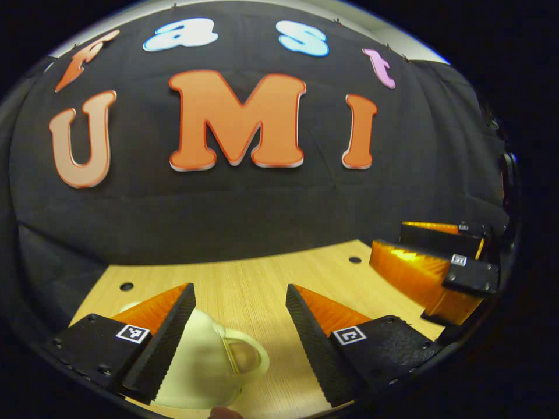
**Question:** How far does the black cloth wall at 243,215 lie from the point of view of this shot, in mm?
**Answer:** approx. 529 millimeters

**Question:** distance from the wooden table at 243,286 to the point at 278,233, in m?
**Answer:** approx. 0.224 meters

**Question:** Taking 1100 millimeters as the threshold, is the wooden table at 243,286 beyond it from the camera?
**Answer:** no

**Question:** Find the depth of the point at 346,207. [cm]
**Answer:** approx. 65.8 centimeters

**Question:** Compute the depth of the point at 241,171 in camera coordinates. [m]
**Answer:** approx. 0.469 meters

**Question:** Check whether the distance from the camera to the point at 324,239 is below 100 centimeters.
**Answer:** yes

